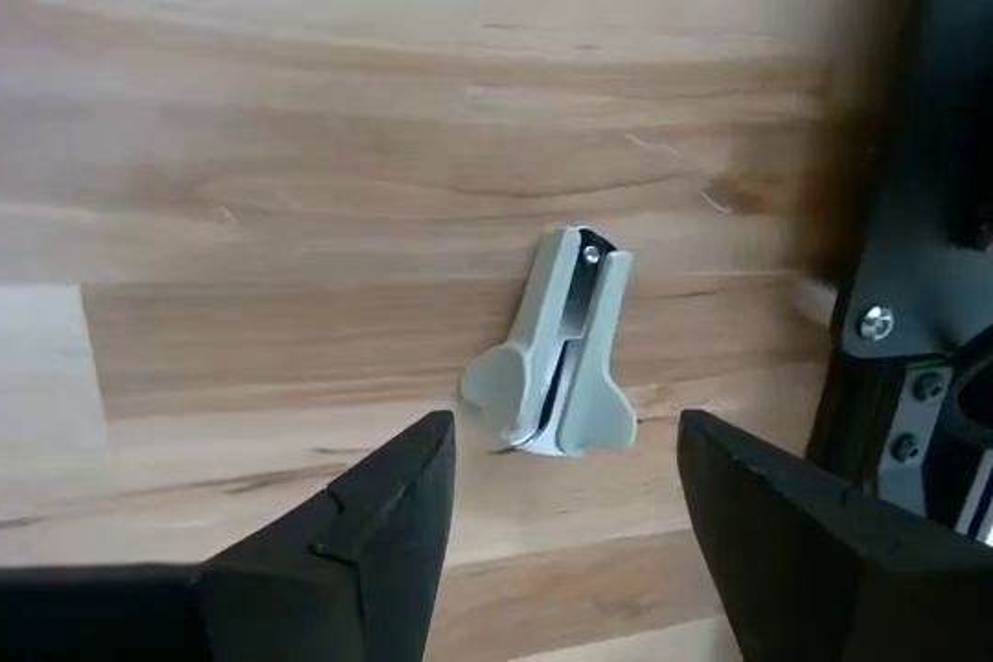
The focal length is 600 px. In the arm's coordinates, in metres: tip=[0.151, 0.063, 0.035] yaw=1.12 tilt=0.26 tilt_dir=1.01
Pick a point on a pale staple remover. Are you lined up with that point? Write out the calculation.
Pale staple remover: at (554, 350)
Going straight down, the gripper lands at: (494, 310)
Gap right in the image: about 0.012 m
Gap up in the image: about -0.006 m
Image right, in the arm's axes = (cos(yaw), sin(yaw)) = (cos(1.12), sin(1.12)) = (0.436, 0.900)
Image up, in the arm's axes = (-sin(yaw), cos(yaw)) = (-0.900, 0.436)
Move = gap right * image right + gap up * image up = 0.012 * (0.436, 0.900) + (-0.006) * (-0.900, 0.436) = (0.011, 0.008) m
Target = tip + move = (0.151, 0.063) + (0.011, 0.008) = (0.162, 0.071) m
Length of the move = sqrt(0.011^2 + 0.008^2) = 0.014 m
Lined up (within 0.02 m)? 0.014 < 0.02, so yes
